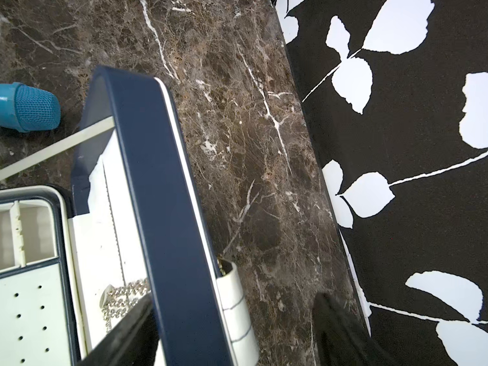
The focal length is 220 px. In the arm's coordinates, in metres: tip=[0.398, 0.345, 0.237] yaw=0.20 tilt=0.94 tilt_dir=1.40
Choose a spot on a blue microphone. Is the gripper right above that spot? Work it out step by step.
Blue microphone: pixel (16, 106)
Going straight down, the gripper lands at: (236, 301)
Error right in the image ≈ -0.173 m
Error up in the image ≈ 0.158 m
Image right, in the arm's axes = (cos(yaw), sin(yaw)) = (cos(0.20), sin(0.20)) = (0.980, 0.199)
Image up, in the arm's axes = (-sin(yaw), cos(yaw)) = (-0.199, 0.980)
Move = error right × image right + error up × image up = -0.173 × (0.980, 0.199) + 0.158 × (-0.199, 0.980) = (-0.201, 0.120) m
Target = tip + move = (0.398, 0.345) + (-0.201, 0.120) = (0.197, 0.465) m
Length of the move = √((-0.201)² + 0.120²) = 0.234 m
Lined up (within 0.02 m)? 0.234 ≥ 0.02, so no
